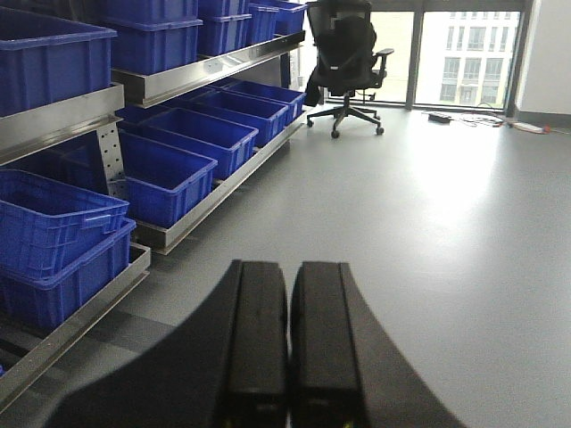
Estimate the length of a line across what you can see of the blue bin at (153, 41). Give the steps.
Actual size ≈ 14.9 cm
Edge pixels: (153, 24), (153, 73)
Size in pixels = 73 - 24 = 49 px
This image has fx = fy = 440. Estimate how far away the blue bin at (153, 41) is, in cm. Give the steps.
Depth = focal length × actual size / size in pixels = 440 × 14.9 / 49 = 133.8 cm
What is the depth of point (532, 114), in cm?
353.9
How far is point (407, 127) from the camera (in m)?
3.46
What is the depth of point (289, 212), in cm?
215.9
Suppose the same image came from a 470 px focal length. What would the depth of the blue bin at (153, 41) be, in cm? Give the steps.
Depth = focal length × actual size / size in pixels = 470 × 14.9 / 49 = 142.9 cm
